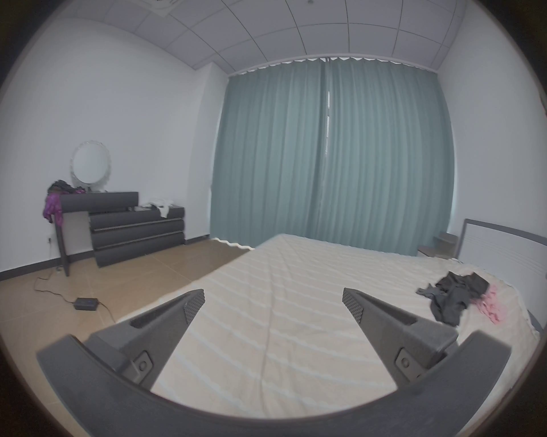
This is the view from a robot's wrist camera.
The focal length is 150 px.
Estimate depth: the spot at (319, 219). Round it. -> about 66 in
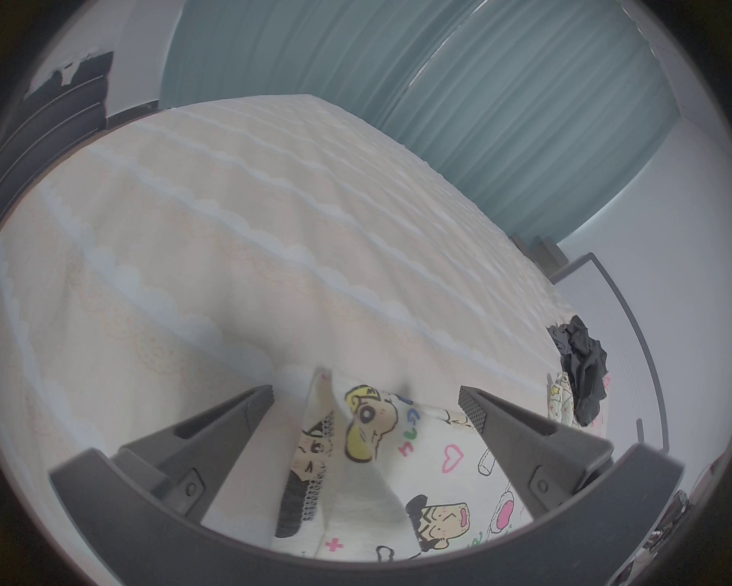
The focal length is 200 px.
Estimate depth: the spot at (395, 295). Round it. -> about 7 in
